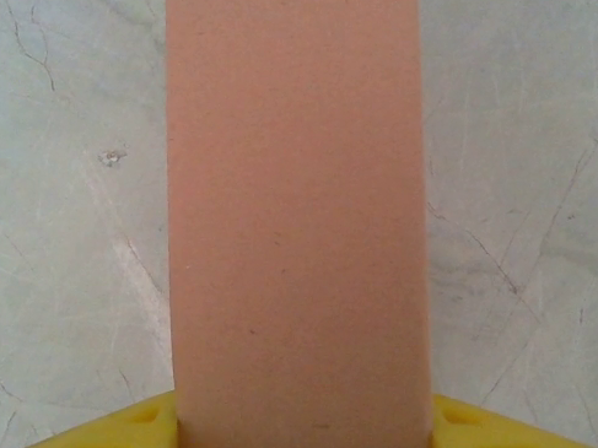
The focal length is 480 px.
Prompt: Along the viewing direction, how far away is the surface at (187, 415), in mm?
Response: 75

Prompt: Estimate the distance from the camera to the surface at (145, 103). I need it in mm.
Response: 190

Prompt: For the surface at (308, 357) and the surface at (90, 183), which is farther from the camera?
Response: surface at (90, 183)

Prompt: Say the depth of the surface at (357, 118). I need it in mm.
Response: 75

